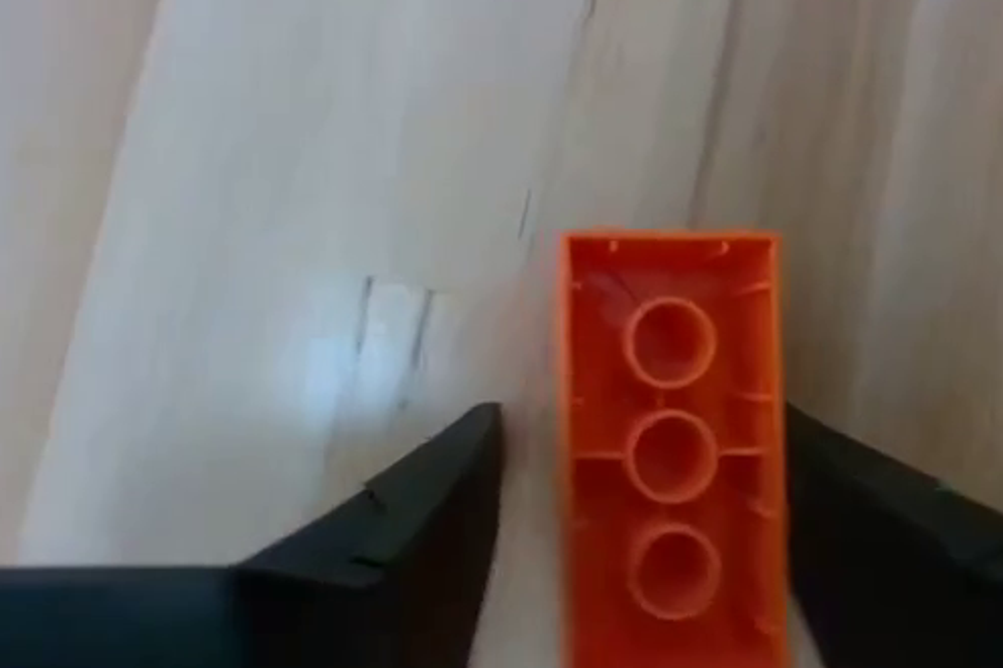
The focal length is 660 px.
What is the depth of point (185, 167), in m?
0.11
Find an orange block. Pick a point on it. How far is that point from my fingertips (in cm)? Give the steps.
Where the fingertips would meet: pixel (627, 439), depth: about 11.0 cm
Orange block: pixel (670, 318), depth: about 9.0 cm
Forward = object depth - fingertip depth = 9.0 - 11.0 = -2.0 cm
Right of the fingertips: about 0.4 cm
Down from the fingertips: about -2.0 cm
Straight-line distance = sqrt(forward^2 + right^2 + down^2) = sqrt((-2.0)^2 + 0.4^2 + (-2.0)^2) = 2.9 cm
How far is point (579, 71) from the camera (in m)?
0.12
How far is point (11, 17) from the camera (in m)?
0.11
